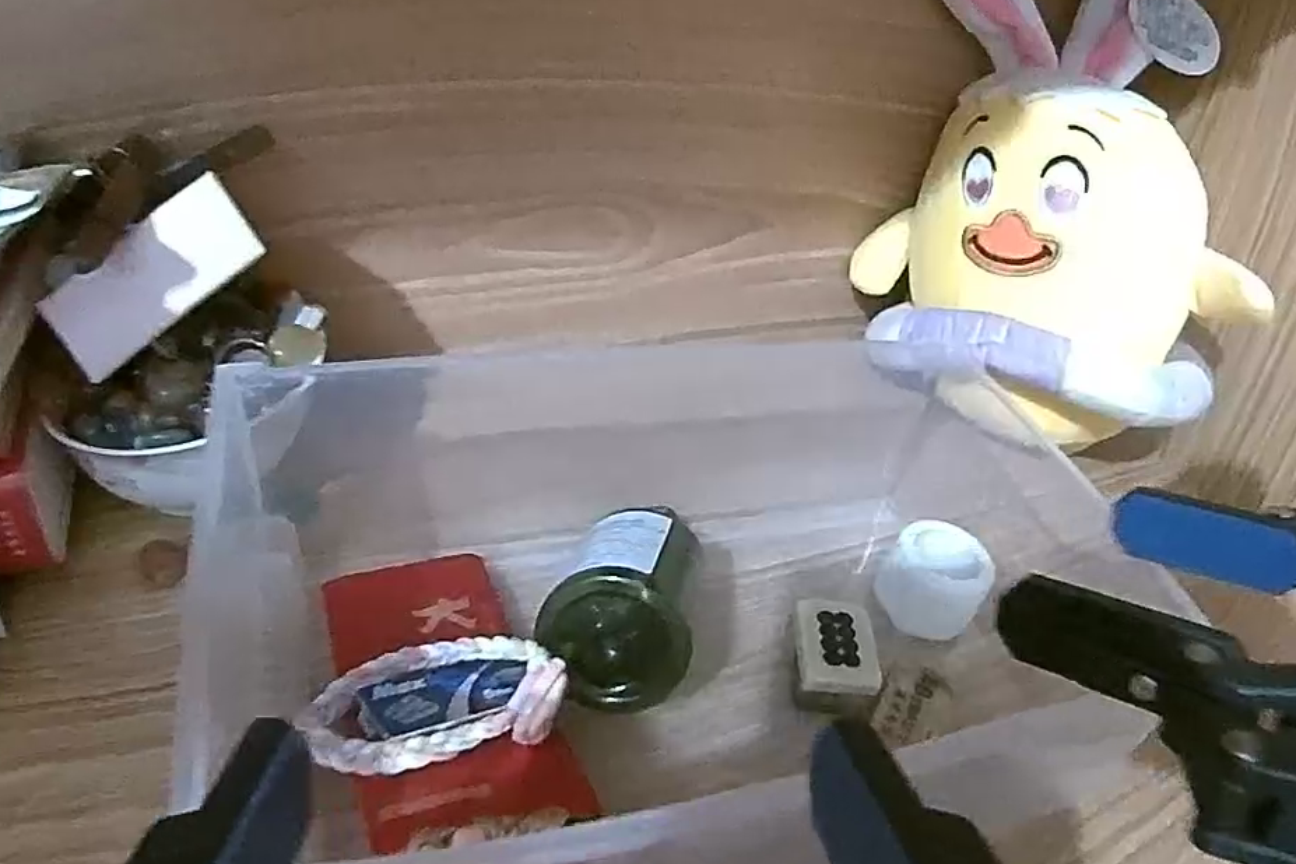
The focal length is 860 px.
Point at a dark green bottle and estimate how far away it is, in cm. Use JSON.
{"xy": [618, 608], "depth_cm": 21.4}
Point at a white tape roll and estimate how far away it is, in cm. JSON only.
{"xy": [937, 576], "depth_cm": 26.7}
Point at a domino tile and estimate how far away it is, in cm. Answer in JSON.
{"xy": [832, 650], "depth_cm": 24.7}
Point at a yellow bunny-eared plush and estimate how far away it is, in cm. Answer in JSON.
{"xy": [1052, 308], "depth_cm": 30.8}
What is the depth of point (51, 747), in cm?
21.8
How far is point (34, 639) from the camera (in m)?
0.247
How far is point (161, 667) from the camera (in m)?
0.246
